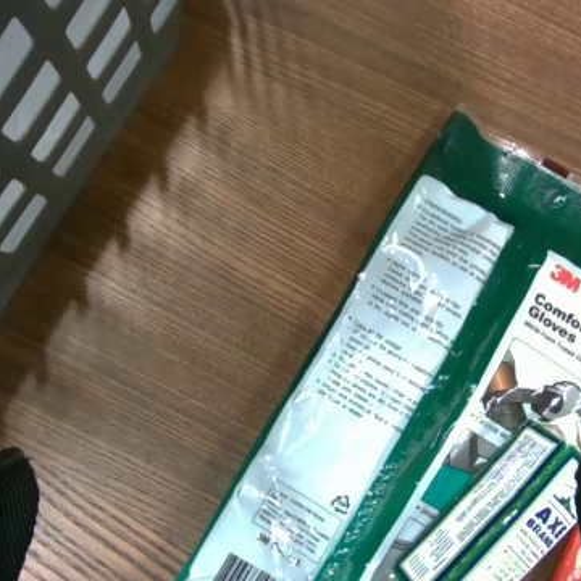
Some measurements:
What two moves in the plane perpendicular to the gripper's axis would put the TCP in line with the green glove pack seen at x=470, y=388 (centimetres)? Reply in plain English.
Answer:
In the gripper frame, pointing the fingers straight at the green glove pack seen at x=470, y=388 calls for a shift of 7.2 cm to the right and 7.0 cm down.
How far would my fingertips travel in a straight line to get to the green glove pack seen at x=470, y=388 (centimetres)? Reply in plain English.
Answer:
The gap from the gripper tips to the green glove pack seen at x=470, y=388 is around 15.8 cm.
